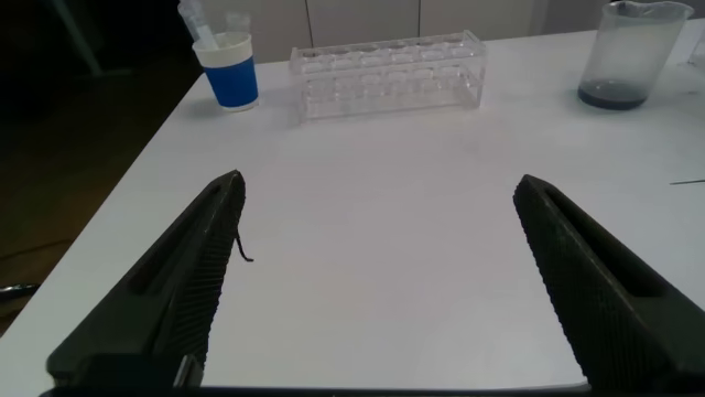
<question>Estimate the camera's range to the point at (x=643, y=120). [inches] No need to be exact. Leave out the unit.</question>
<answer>16</answer>
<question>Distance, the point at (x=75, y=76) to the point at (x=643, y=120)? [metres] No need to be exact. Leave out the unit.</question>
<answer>3.79</answer>
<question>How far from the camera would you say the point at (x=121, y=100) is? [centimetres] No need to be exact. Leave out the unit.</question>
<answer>256</answer>
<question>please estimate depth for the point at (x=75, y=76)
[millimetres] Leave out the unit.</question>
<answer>2979</answer>
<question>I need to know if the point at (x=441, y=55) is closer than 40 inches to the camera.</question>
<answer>Yes.</answer>
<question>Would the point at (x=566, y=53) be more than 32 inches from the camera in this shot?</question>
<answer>No.</answer>
